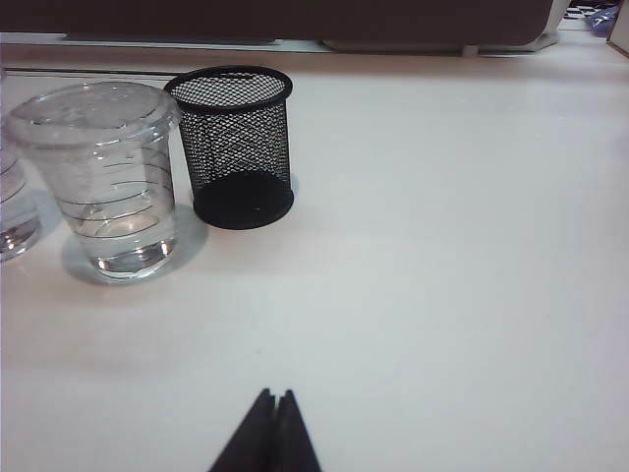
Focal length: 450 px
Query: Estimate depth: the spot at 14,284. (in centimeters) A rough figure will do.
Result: Roughly 30 centimeters from the viewpoint.
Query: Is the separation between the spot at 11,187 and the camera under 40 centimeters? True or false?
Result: true
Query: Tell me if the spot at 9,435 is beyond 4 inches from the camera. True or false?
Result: true
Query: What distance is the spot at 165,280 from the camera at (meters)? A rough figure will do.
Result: The camera is 0.30 meters from the spot at 165,280.
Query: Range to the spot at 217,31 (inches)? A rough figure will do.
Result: Its depth is about 28 inches.
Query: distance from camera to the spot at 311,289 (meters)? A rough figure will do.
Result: Roughly 0.30 meters from the viewpoint.
